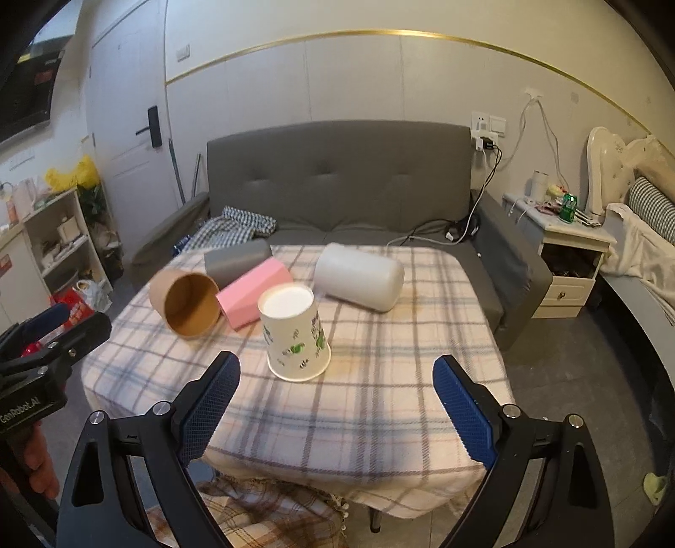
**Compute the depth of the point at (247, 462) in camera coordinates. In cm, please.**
18

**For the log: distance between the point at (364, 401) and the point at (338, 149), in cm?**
93

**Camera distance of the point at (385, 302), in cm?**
31

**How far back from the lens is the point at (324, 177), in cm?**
97

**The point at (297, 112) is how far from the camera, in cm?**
94

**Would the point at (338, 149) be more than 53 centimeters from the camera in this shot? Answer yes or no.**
yes

